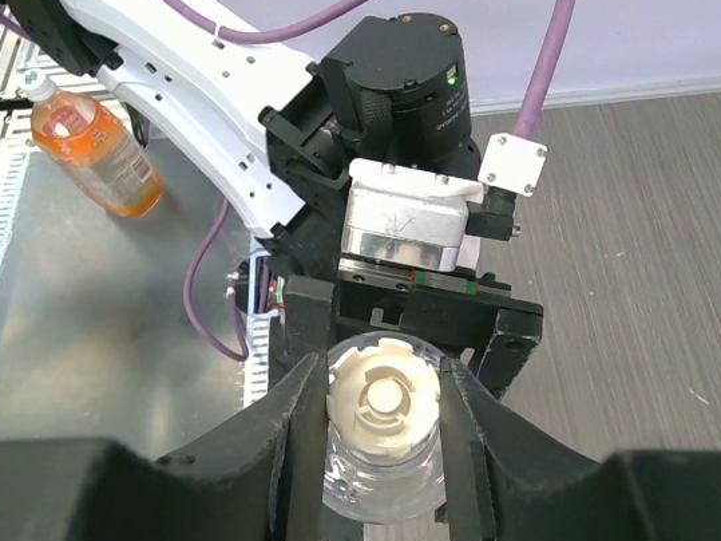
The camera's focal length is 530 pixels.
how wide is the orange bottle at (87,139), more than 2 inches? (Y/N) Y.
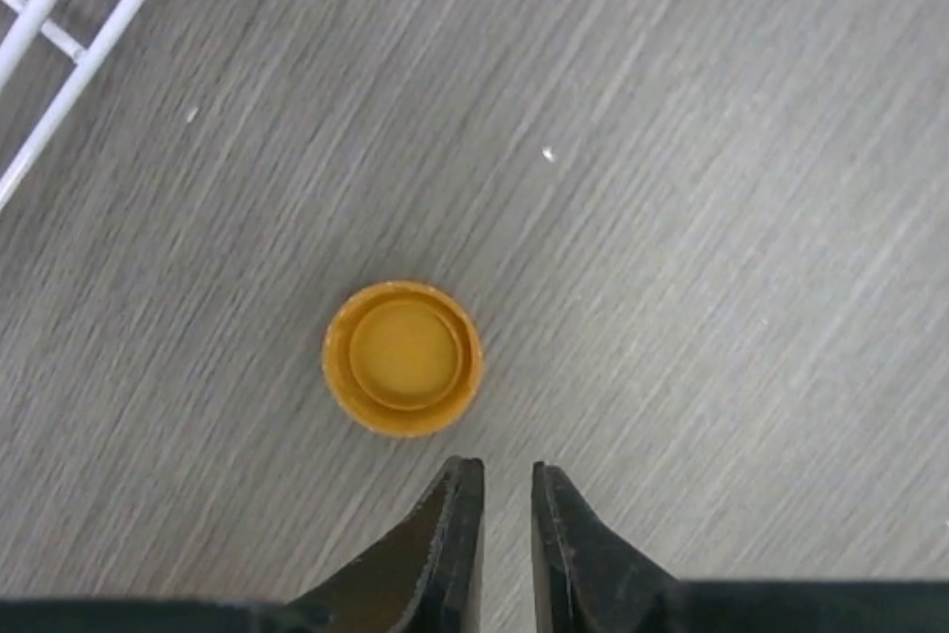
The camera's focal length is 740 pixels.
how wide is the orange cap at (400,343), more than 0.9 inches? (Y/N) Y.
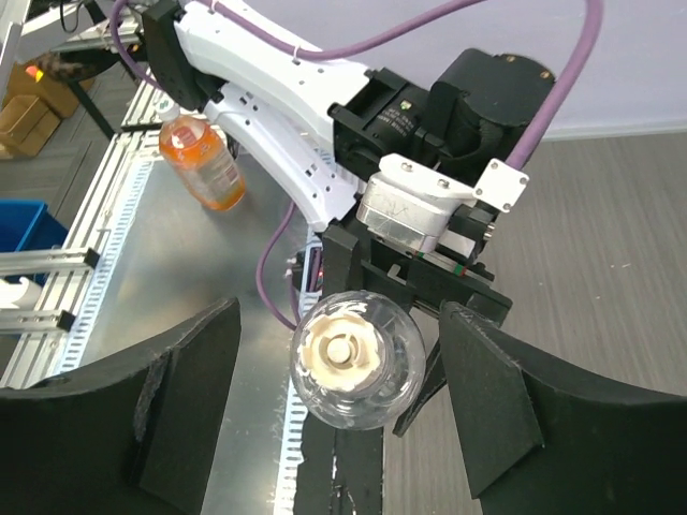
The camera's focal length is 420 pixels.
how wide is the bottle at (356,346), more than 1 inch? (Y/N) Y.
